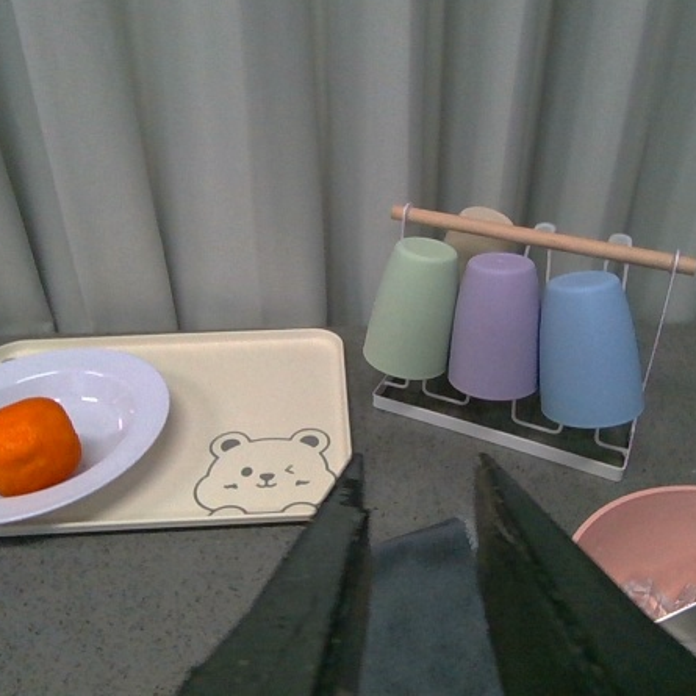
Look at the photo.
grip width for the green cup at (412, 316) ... 6.6 cm
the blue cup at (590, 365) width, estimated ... 7.0 cm
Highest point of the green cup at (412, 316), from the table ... 16.2 cm
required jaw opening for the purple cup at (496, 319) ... 6.6 cm
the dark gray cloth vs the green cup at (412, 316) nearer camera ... the dark gray cloth
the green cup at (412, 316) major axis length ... 11.9 cm
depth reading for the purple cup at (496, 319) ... 48.3 cm
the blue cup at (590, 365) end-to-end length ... 11.8 cm
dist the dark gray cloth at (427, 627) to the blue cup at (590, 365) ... 21.7 cm
